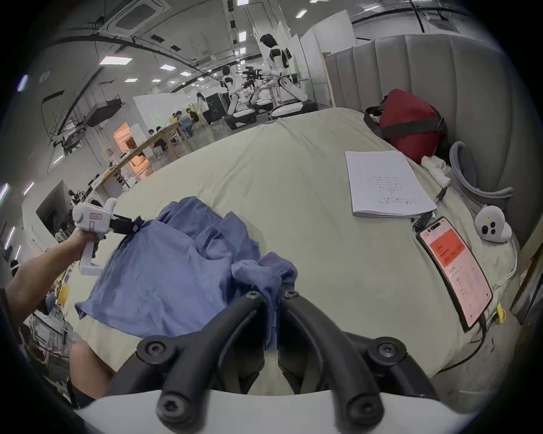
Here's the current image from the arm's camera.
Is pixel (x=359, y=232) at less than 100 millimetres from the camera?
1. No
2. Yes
1.
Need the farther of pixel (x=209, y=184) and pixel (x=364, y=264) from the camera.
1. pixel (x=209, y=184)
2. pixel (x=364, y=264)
1.
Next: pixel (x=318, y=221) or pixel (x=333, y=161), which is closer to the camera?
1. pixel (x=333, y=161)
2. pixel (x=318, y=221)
2.
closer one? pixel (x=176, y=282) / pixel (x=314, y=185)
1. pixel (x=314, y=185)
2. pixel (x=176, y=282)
2.
